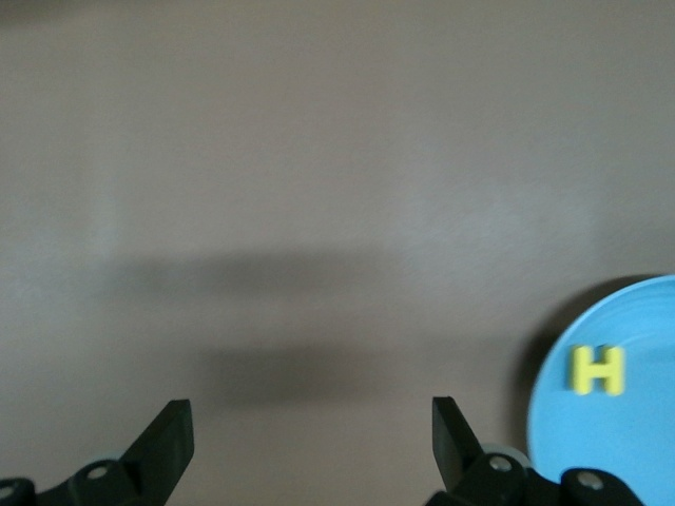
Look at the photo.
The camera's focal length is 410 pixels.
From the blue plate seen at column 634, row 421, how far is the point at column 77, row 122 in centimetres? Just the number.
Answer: 44.4
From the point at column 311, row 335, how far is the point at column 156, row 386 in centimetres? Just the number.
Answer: 12.0
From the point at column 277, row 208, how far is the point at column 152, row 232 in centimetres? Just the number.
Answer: 9.5
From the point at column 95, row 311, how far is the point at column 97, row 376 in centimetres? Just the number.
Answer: 4.8
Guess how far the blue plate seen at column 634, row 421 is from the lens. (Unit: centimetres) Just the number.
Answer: 26.6
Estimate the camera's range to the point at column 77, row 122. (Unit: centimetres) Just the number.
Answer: 30.3
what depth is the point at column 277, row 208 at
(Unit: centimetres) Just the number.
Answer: 29.2
